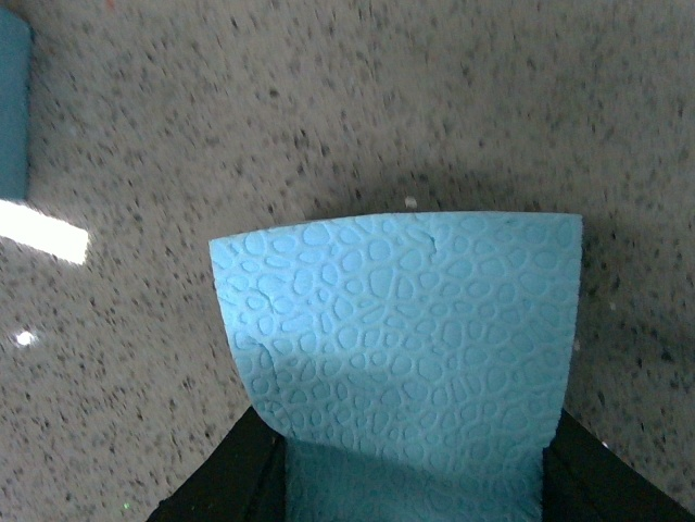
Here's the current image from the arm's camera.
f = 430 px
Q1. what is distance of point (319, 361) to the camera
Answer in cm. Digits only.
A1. 7

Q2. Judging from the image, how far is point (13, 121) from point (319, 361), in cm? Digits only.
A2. 14

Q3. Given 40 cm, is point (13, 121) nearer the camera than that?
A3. yes

